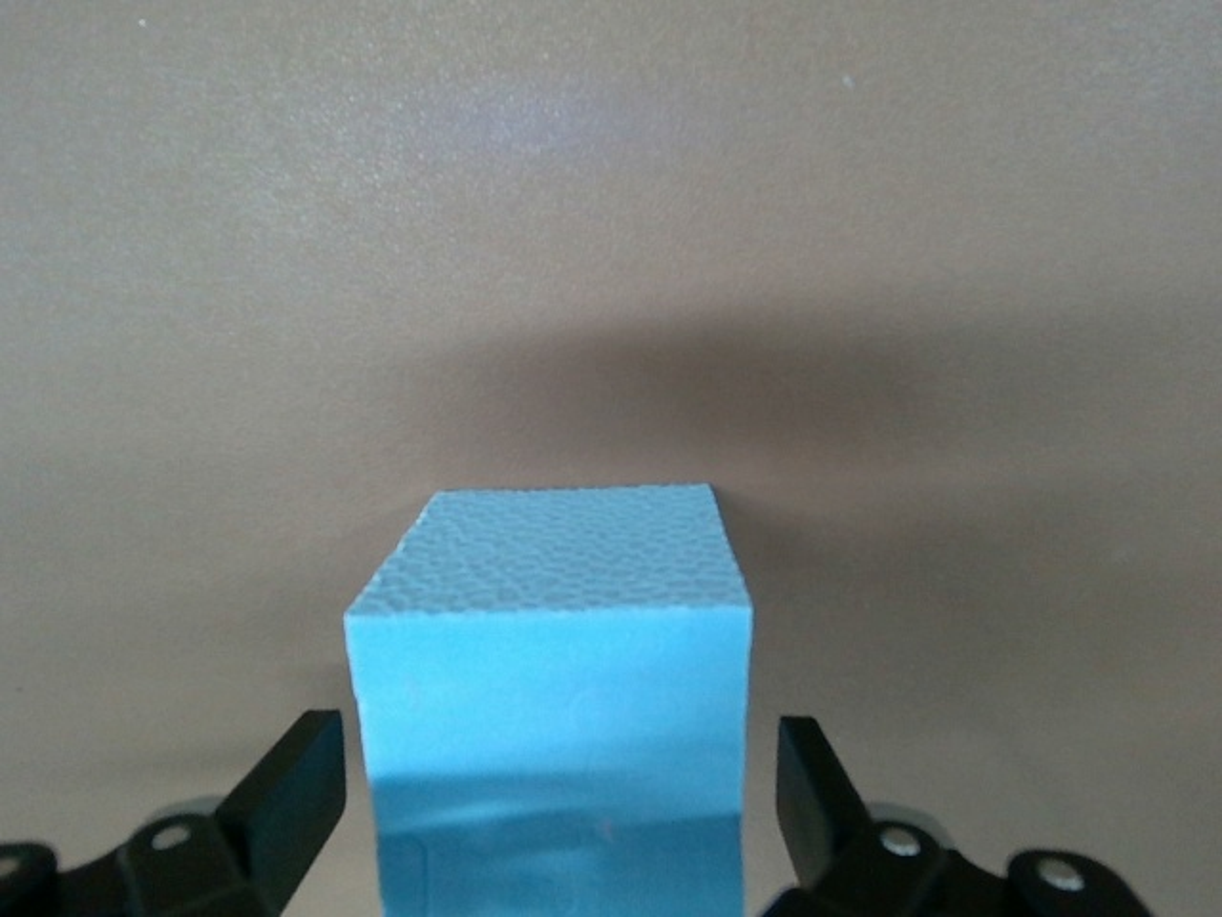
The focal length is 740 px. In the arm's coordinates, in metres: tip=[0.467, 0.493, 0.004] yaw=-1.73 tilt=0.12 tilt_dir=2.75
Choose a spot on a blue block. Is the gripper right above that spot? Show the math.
Blue block: at (548, 640)
Going straight down, the gripper lands at: (570, 708)
Gap right in the picture ≈ 0.003 m
Gap up in the picture ≈ 0.048 m
Picture right, in the arm's axes = (cos(yaw), sin(yaw)) = (cos(-1.73), sin(-1.73)) = (-0.159, -0.987)
Picture up, in the arm's axes = (-sin(yaw), cos(yaw)) = (0.987, -0.159)
Move = gap right × picture right + gap up × picture up = 0.003 × (-0.159, -0.987) + 0.048 × (0.987, -0.159) = (0.047, -0.011) m
Target = tip + move = (0.467, 0.493) + (0.047, -0.011) = (0.514, 0.482) m
Distance to move = √(0.047² + (-0.011)²) = 0.048 m
Lined up (within 0.02 m)? 0.048 ≥ 0.02, so no
